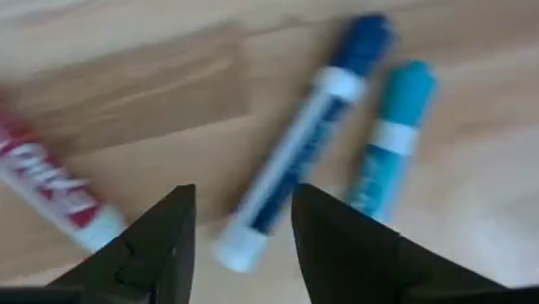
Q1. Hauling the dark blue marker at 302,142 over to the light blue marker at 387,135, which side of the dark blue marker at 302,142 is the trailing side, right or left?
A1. left

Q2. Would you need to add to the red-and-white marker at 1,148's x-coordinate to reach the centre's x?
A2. yes

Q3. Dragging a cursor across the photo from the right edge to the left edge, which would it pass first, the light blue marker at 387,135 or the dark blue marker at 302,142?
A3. the light blue marker

